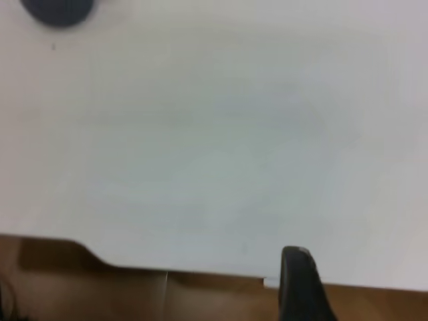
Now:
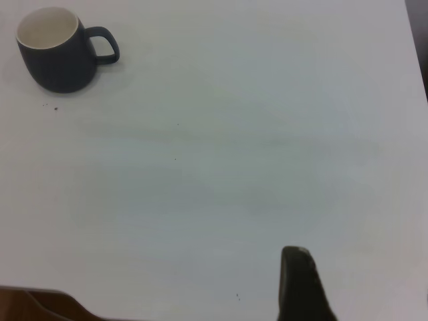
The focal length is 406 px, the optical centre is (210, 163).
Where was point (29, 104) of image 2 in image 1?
[23, 42]
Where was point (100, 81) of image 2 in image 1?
[97, 15]
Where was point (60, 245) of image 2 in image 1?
[67, 194]
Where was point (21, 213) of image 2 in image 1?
[25, 161]
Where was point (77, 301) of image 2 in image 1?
[88, 248]
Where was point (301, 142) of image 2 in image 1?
[314, 85]
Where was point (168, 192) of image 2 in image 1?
[173, 140]
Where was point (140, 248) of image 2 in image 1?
[146, 198]
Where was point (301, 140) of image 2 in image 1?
[313, 84]
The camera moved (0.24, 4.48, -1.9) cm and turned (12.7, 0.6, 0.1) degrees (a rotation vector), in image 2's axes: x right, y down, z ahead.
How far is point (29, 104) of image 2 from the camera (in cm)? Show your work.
In image 1: (23, 42)
Lens distortion: small
Corrected for the turn = (23, 42) rotated by (-12.7, -0.6, -0.1) degrees = (25, 135)
Parallax in y = 135 - 104 = 31 px
Pixels from centre = 135 - 163 = -28 px
Depth = (focal length * move down - pixels from centre * move ahead) / parallax = (406 * 4.48 - (-28) * (-1.9)) / 31 = (1818.88 - 53.2) / 31 = 1765.68 / 31 = 57.0 cm
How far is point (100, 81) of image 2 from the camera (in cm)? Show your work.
In image 1: (97, 15)
Lens distortion: small
Corrected for the turn = (97, 15) rotated by (-12.7, -0.6, -0.1) degrees = (98, 111)
Parallax in y = 111 - 81 = 30 px
Pixels from centre = 111 - 163 = -52 px
Depth = (focal length * move down - pixels from centre * move ahead) / parallax = (406 * 4.48 - (-52) * (-1.9)) / 30 = (1818.88 - 98.8) / 30 = 1720.08 / 30 = 57.3 cm
